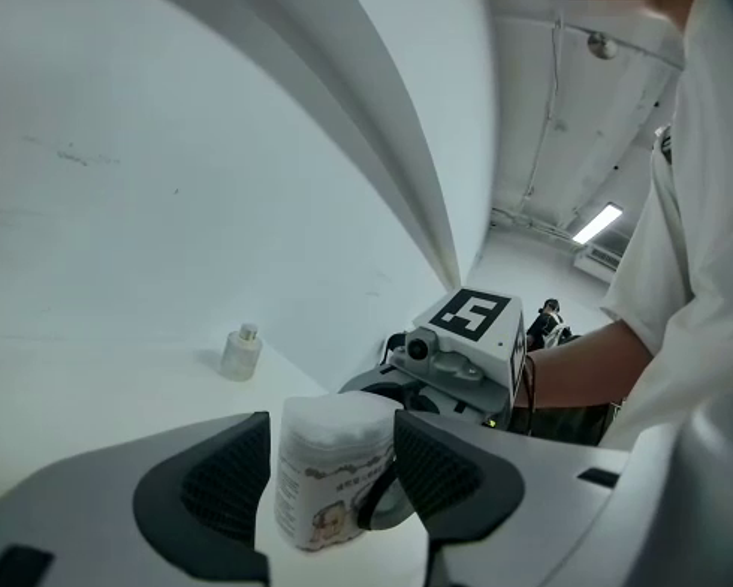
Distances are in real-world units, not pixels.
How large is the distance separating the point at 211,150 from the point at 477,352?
1.572 ft

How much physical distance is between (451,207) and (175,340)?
50.57 inches

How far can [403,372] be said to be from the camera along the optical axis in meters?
0.188

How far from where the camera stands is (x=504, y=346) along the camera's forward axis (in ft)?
0.456

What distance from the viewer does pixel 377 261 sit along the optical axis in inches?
40.79

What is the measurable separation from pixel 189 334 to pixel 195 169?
32.9cm

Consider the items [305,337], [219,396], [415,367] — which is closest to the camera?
[415,367]

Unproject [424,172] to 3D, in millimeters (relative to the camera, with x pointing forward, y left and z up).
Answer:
(836, -235, 472)

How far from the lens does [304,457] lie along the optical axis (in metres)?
0.088

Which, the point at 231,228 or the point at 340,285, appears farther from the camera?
the point at 340,285

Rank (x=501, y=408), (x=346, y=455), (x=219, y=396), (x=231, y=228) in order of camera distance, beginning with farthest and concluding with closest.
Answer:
(x=231, y=228) > (x=219, y=396) > (x=501, y=408) > (x=346, y=455)

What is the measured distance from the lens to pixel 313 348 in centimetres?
83.9

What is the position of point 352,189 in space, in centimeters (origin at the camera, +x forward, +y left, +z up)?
(68.8, 4.0, 33.4)

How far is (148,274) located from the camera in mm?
283

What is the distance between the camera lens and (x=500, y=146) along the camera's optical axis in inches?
90.76

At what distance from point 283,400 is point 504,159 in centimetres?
346.9

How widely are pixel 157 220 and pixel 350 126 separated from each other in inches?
21.98

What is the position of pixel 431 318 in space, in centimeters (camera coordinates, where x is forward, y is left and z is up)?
(19.3, -5.6, -2.1)

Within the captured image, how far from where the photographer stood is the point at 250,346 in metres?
0.371

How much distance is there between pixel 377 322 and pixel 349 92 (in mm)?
1112

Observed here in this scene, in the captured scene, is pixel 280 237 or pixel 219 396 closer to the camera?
pixel 219 396

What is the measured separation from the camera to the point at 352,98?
0.524 m

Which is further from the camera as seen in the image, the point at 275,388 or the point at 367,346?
the point at 367,346
